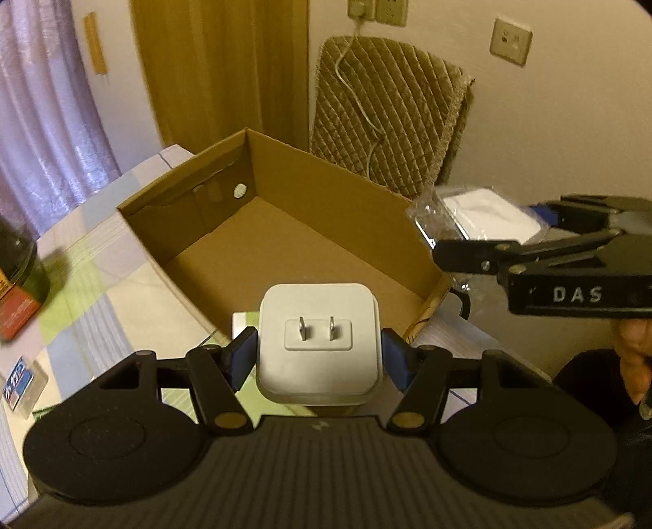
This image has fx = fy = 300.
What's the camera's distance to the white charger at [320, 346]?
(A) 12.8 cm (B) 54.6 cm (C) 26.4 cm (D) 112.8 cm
A
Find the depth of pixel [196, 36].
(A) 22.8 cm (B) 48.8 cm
B
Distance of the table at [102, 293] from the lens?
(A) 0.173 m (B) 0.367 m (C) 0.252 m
B
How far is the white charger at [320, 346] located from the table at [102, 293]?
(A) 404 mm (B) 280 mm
A
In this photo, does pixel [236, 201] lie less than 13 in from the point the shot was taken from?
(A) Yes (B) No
B
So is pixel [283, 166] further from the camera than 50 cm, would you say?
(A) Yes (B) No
B
